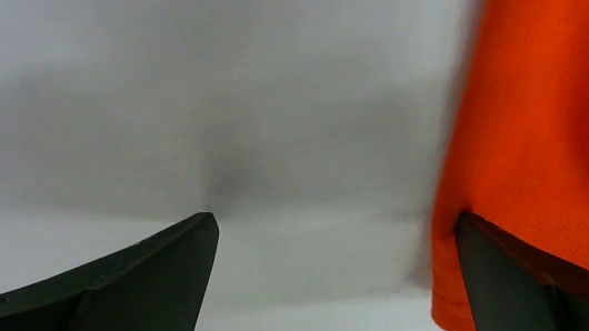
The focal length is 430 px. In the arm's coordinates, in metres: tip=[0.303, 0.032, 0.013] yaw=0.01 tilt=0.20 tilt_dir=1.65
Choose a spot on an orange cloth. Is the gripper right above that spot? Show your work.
Orange cloth: pixel (581, 146)
Where the gripper would land: (333, 214)
Error right in the image ≈ 0.073 m
Error up in the image ≈ 0.033 m
Image right, in the arm's axes = (cos(yaw), sin(yaw)) = (cos(0.01), sin(0.01)) = (1.000, 0.010)
Image up, in the arm's axes = (-sin(yaw), cos(yaw)) = (-0.010, 1.000)
Move = error right · image right + error up · image up = 0.073 · (1.000, 0.010) + 0.033 · (-0.010, 1.000) = (0.073, 0.034) m
Goal = tip + move = (0.303, 0.032) + (0.073, 0.034) = (0.376, 0.066) m
Distance to move = √(0.073² + 0.034²) = 0.081 m
Lined up (within 0.02 m)? 0.081 ≥ 0.02, so no
